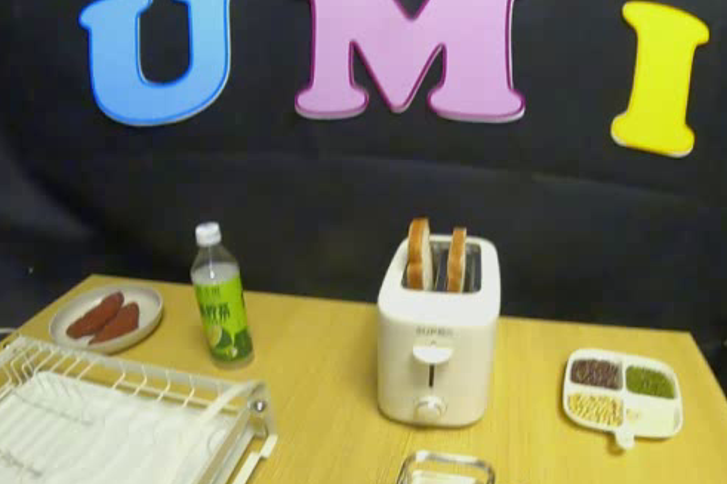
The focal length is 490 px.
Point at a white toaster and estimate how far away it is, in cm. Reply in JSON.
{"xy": [434, 321], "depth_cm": 44.4}
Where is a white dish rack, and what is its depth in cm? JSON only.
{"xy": [99, 440], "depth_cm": 46.4}
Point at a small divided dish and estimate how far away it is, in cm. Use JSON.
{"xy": [619, 388], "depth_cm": 51.1}
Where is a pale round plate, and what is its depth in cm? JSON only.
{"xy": [138, 295], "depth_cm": 76.8}
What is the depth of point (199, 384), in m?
0.475
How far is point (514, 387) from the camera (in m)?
0.557
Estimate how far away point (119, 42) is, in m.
0.631
